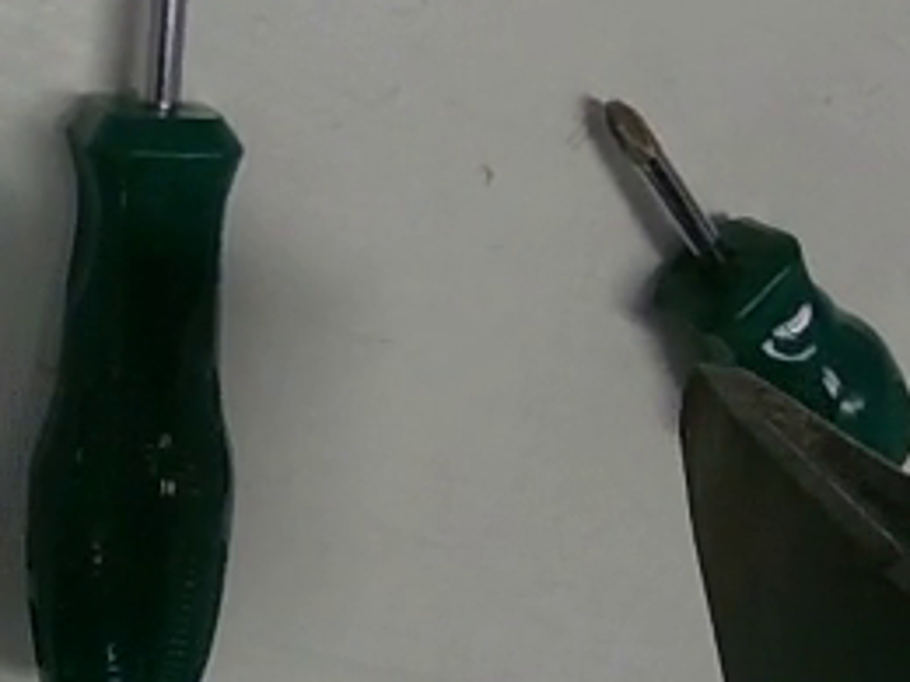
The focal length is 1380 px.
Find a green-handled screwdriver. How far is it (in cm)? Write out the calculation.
Location: (743, 299)
Opposite edges: (697, 352), (791, 234)
Apparent span = sqrt((791 - 697)**2 + (352 - 234)**2) = 151 px
Actual span ~ 2.7 cm
Depth = focal length * actual span / apparent span = 1380 * 2.7 / 151 = 24.7 cm
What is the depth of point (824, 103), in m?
0.265
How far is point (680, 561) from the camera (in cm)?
29.4
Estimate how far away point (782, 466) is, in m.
0.113
